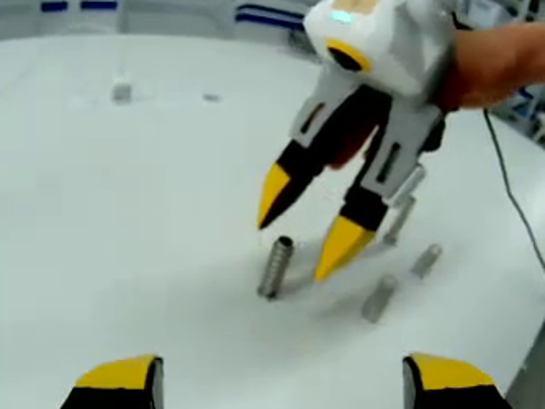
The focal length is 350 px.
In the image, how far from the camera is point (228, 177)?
393mm

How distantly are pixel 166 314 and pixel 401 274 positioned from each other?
0.746 ft

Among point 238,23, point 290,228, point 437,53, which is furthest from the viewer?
point 238,23

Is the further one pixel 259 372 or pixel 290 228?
pixel 290 228

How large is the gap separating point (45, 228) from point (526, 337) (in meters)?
0.488

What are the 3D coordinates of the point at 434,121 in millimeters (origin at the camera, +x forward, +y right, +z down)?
(183, 94, -48)

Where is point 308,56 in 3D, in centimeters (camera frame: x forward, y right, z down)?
(114.1, 12.6, -52.1)

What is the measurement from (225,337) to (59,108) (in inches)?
16.48

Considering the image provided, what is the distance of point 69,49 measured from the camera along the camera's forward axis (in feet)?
2.253

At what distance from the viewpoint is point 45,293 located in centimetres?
20.8

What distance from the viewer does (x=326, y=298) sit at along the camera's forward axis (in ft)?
0.916

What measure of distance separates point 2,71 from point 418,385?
2.621ft

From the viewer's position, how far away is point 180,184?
0.358 metres

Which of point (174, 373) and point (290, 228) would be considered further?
point (290, 228)

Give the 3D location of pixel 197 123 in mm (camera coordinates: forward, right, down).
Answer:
(490, -110, -118)

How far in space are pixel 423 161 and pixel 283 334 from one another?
0.491m

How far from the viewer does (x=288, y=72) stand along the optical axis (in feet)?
2.979

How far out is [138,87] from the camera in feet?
1.828

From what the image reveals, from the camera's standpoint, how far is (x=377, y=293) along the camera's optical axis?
10.78 inches

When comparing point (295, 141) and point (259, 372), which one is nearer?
point (259, 372)

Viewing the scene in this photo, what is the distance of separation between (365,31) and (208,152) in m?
0.309

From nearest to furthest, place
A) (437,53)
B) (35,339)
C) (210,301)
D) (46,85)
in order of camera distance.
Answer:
(437,53), (35,339), (210,301), (46,85)

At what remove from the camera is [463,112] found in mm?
1267
